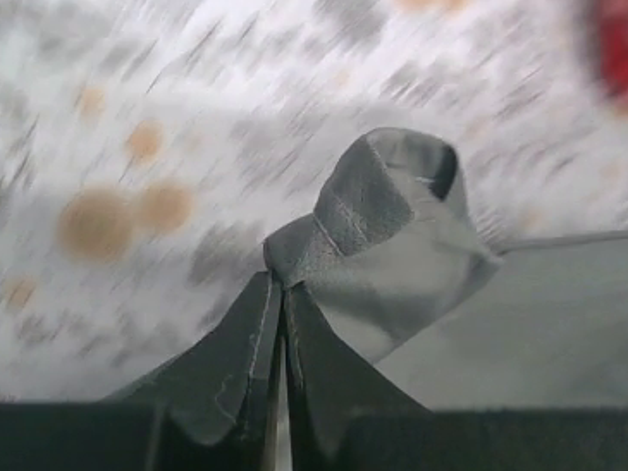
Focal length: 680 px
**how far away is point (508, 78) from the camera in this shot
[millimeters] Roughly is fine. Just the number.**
542

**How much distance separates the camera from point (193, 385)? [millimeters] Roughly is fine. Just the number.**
85

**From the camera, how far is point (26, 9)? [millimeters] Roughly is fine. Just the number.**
337

